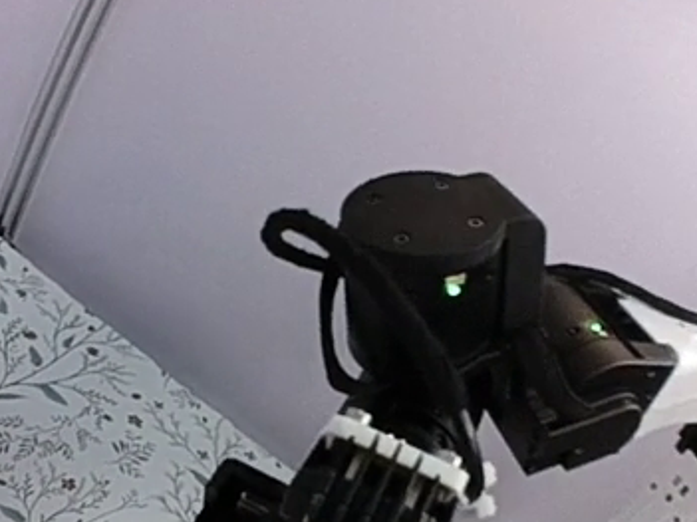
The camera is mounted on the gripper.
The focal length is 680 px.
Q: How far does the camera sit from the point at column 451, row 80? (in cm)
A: 67.2
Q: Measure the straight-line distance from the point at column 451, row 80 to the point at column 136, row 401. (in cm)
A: 46.7
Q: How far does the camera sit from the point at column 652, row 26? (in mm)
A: 609
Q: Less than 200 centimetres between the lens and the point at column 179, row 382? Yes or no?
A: Yes
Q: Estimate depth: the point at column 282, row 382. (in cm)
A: 78.4
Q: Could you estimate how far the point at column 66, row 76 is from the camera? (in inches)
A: 30.0
